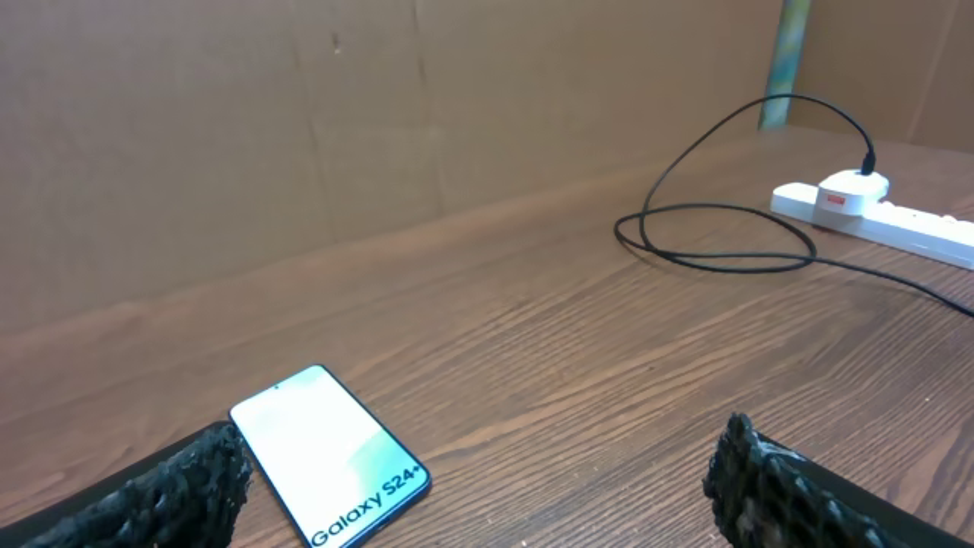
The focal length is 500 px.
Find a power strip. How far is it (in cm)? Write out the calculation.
Pixel: (840, 206)
Edges: (870, 239), (887, 183)
Span in the image = √((887 - 870)² + (239 - 183)²) = 59 px
Real span ≈ 6.4 cm
Depth = focal length · real span / span in the image = 500 · 6.4 / 59 = 54.2 cm
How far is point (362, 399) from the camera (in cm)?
36.8
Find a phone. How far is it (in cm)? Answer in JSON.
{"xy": [346, 474], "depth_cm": 28.9}
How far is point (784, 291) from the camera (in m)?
0.45
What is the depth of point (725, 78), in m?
0.85
